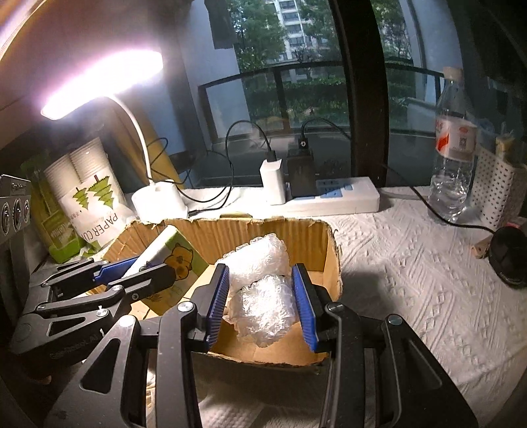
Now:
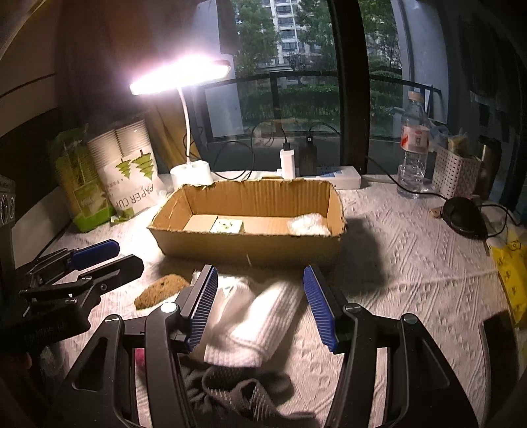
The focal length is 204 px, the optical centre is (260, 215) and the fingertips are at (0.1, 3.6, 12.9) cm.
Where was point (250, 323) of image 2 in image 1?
out of view
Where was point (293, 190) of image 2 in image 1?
[268, 232]
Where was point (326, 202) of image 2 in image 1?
[322, 252]
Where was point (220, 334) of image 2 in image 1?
out of view
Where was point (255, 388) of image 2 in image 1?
out of view
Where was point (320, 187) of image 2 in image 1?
[311, 230]
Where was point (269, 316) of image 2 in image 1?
out of view
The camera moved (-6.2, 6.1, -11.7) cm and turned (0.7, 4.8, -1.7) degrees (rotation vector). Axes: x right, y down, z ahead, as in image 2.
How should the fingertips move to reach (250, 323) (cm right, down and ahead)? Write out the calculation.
Match in image 1: out of view, so can't triangulate
Depth ~ 16.6 cm
Right of the camera ~ -0.9 cm
Down from the camera ~ 9.9 cm
Offset = (right, down, depth) - fingertips = (-0.9, 9.9, 16.6) - (0.1, 3.6, 12.9) = (-1.0, 6.3, 3.7) cm
If I closed now, would that point be between the fingertips? no
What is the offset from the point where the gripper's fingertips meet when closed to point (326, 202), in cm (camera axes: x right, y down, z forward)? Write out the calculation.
Match in image 1: (322, 252)
Lens distortion: small
Corrected for the turn = (322, 252) rotated by (-0.7, -4.8, 1.7) degrees = (303, 255)
Disparity in y = 255 - 202 = 53 px
Pixels from centre = 255 - 215 = 40 px
Depth = (focal length * move down - pixels from centre * move ahead) / disparity = (204 * 6.1 - 40 * (-11.7)) / 53 = (1244.4 - (-468)) / 53 = 1712.4 / 53 = 32.3 cm
Right of the camera ~ 10.9 cm
Down from the camera ~ -2.0 cm
Offset = (right, down, depth) - fingertips = (10.9, -2.0, 32.3) - (0.1, 3.6, 12.9) = (10.8, -5.6, 19.4) cm
If I closed now, would that point be between the fingertips? no
